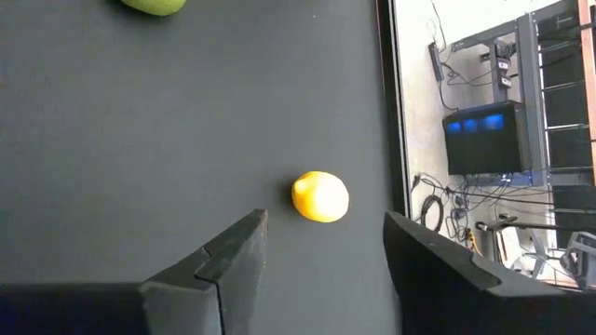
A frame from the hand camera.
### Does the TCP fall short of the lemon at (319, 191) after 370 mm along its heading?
No

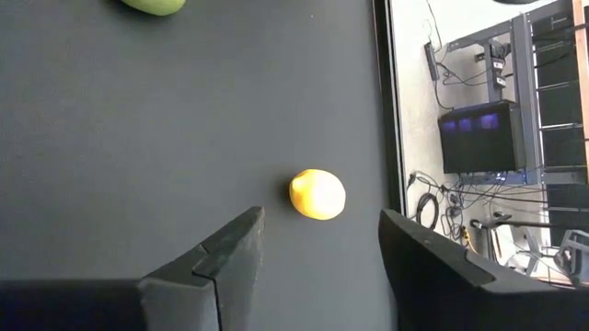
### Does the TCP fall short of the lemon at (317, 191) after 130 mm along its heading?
Yes

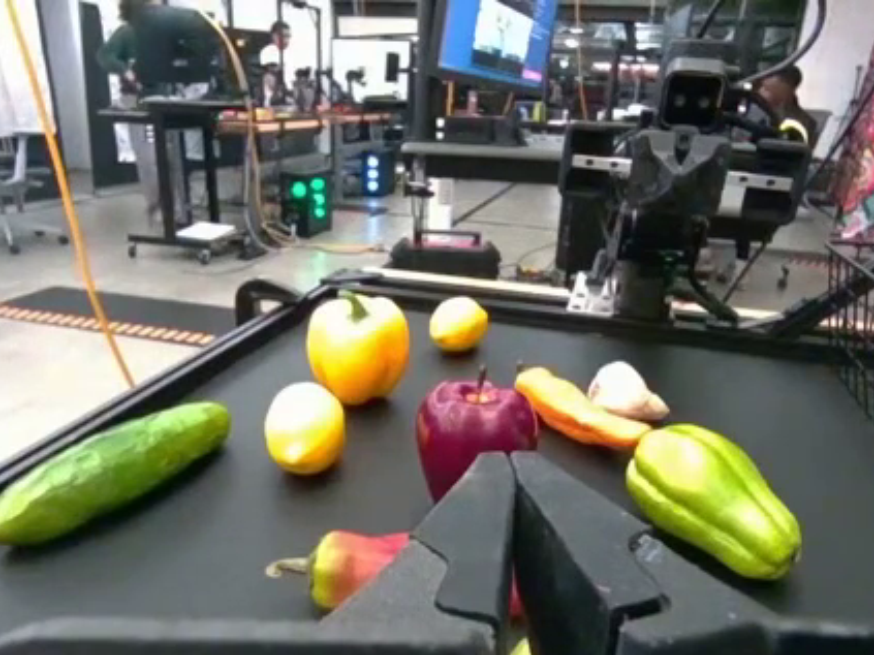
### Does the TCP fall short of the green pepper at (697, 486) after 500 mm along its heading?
No

